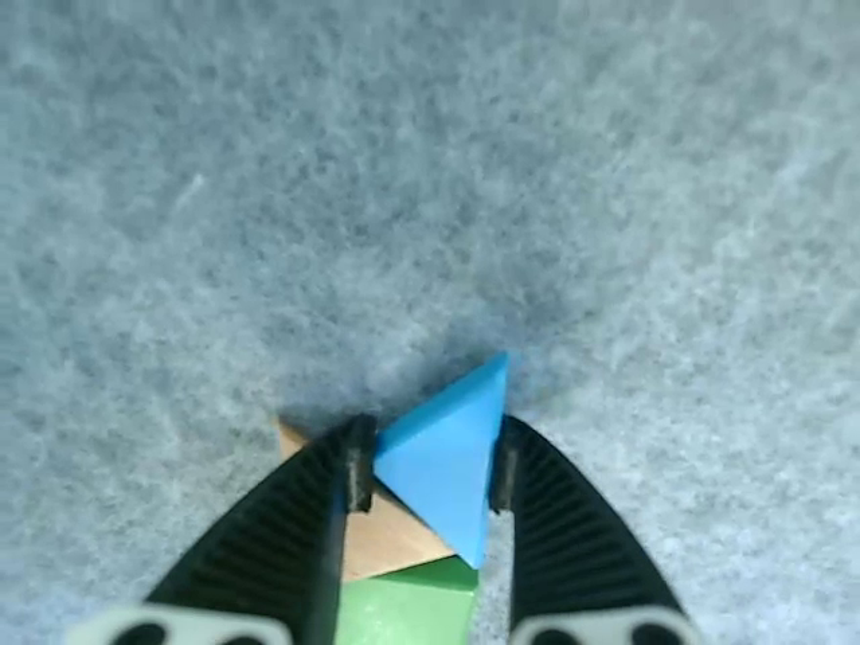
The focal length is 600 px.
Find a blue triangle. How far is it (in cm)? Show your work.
Pixel: (434, 456)
Opposite edges: (380, 445), (490, 461)
Size in the image = √((490 - 380)² + (461 - 445)²) = 111 px
Physical size ≈ 2.1 cm
Depth = focal length × physical size / size in the image = 600 × 2.1 / 111 = 11.4 cm
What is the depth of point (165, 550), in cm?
14.2
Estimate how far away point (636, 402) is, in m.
0.117
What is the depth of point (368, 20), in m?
0.091
